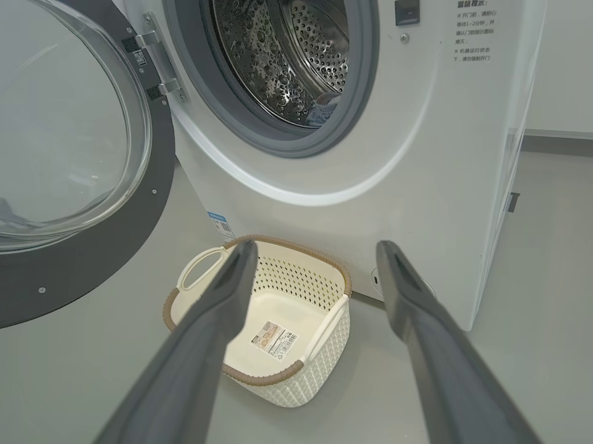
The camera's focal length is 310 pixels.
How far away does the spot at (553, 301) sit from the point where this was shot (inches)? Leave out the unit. 19.6
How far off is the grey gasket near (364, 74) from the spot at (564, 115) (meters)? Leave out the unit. 0.736
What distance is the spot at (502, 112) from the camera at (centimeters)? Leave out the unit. 27.3
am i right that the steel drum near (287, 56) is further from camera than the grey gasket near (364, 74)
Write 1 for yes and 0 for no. 1
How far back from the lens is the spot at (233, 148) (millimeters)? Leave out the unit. 548
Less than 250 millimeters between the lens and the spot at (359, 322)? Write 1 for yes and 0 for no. 0
